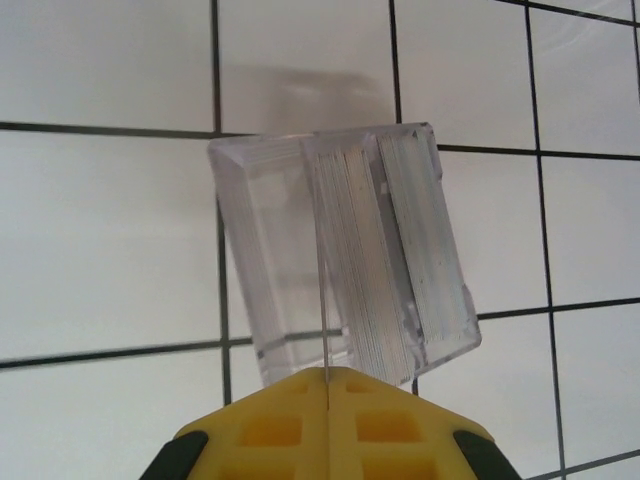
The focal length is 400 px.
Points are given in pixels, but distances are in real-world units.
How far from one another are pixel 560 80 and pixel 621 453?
0.821 feet

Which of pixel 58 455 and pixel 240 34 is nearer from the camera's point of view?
pixel 58 455

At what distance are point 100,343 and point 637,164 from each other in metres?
0.356

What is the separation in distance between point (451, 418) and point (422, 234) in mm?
101

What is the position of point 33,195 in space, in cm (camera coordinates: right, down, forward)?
(-12.3, -2.1, 16.8)

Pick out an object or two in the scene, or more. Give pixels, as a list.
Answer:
- clear plastic tray (270, 260)

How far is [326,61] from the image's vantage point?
0.212m

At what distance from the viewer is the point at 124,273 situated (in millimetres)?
176

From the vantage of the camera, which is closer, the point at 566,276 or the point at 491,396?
the point at 491,396

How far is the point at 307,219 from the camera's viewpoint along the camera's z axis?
8.00 inches

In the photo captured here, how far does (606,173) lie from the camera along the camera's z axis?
270 millimetres

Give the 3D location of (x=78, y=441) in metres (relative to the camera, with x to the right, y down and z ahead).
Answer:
(-0.103, 0.084, 0.167)

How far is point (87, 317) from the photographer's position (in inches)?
6.73

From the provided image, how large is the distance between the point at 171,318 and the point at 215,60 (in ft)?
0.416

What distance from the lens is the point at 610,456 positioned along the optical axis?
0.255 metres

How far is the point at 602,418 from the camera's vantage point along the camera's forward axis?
0.255m

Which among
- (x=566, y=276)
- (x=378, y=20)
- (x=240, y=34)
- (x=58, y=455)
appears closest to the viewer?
(x=58, y=455)

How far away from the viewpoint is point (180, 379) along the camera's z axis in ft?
0.593
